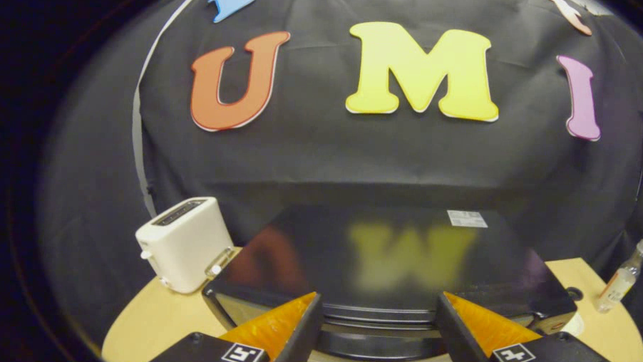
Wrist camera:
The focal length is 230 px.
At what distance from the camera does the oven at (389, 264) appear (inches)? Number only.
7.1

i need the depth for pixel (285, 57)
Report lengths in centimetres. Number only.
48.7

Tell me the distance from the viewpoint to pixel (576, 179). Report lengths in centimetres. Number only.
32.2

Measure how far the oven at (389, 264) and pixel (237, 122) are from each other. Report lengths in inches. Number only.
20.9

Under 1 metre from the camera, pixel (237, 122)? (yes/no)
yes

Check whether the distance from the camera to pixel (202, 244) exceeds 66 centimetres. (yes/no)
no

